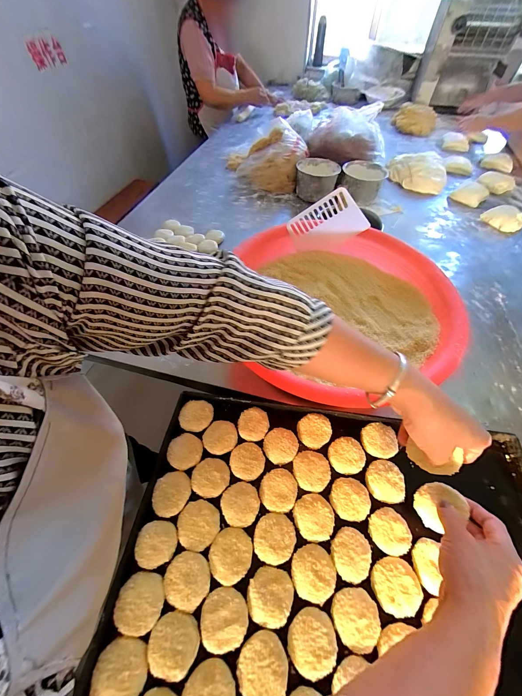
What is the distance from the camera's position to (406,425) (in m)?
0.268

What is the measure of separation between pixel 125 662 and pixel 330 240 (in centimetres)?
73.9

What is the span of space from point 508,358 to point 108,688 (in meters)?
0.826

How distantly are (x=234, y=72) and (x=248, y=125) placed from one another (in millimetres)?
362

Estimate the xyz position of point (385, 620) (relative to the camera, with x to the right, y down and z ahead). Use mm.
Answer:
(164, 355, 320)

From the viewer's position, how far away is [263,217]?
0.819 meters

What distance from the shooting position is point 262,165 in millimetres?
874

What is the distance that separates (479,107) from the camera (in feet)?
3.965

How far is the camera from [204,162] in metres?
1.069

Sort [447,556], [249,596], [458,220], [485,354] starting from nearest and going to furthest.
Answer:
[447,556] → [249,596] → [485,354] → [458,220]

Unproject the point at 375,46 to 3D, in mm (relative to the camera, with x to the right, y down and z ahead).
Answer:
(703, -1846, 1441)

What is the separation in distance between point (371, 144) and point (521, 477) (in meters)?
1.042

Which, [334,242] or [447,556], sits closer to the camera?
[447,556]

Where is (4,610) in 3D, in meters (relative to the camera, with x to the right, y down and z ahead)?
(-0.159, 0.163, 0.162)

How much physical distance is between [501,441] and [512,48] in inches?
75.40

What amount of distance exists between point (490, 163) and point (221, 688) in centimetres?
169.3

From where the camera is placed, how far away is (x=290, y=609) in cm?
31.9

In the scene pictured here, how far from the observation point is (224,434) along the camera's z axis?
1.422 ft

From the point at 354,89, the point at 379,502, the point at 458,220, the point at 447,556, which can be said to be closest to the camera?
the point at 447,556

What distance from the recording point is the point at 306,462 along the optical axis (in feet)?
1.333

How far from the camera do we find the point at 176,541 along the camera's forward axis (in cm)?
36.0

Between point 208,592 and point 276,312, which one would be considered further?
point 208,592

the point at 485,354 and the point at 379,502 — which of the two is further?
the point at 485,354
